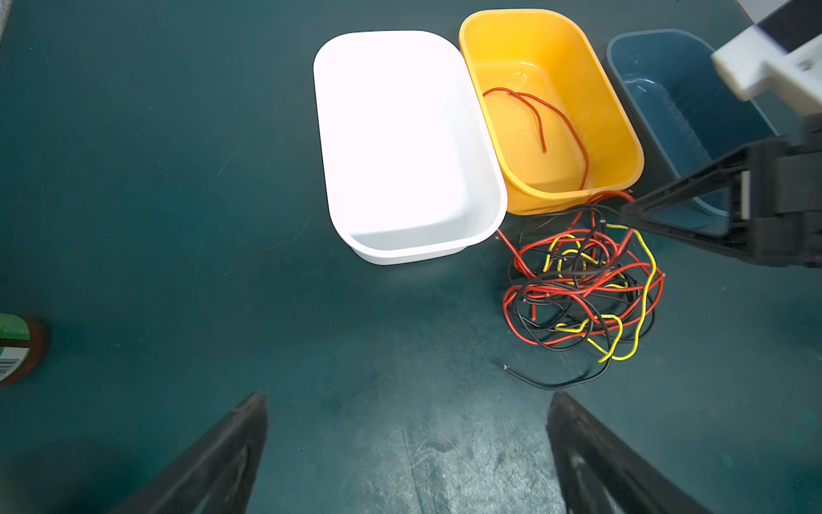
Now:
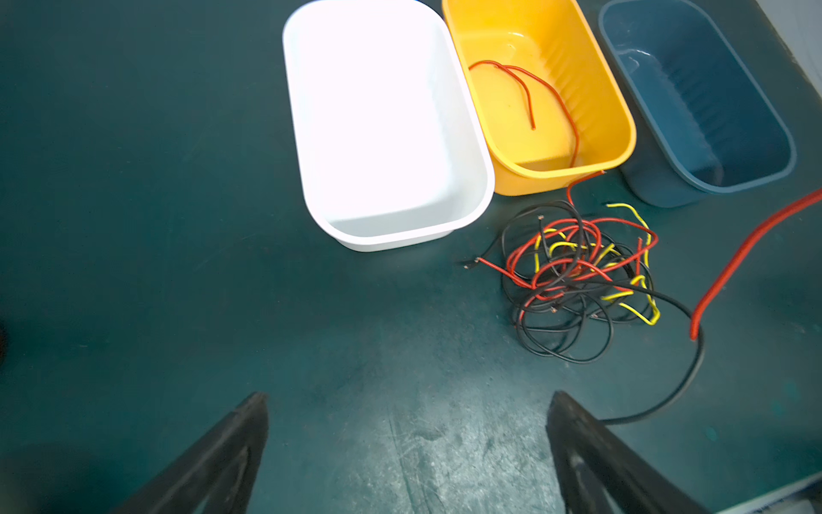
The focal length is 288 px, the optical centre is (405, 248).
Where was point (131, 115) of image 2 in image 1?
[170, 132]
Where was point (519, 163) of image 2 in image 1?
[530, 184]
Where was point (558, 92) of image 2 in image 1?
[567, 117]
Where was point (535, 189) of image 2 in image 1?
[546, 209]
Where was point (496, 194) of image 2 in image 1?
[508, 213]
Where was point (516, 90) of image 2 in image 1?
[527, 115]
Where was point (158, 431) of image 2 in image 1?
[181, 430]
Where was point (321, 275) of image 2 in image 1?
[339, 285]
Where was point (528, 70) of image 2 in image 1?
[539, 97]
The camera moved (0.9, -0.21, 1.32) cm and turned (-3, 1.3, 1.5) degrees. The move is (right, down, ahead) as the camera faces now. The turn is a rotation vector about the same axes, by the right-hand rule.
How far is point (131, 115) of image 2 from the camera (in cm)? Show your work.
Same point in image 1: (170, 132)
Lens distortion: small, but non-square pixels can throw off triangulation
Depth ≈ 30.1 cm
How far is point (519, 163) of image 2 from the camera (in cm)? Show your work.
Same point in image 1: (530, 184)
Lens distortion: small
Without the rotation = (530, 184) rotated by (3, -1.3, -1.5) degrees = (522, 165)
Parallax in x = 522 - 519 = 3 px, too small to triangulate
Depth ≈ 33.8 cm
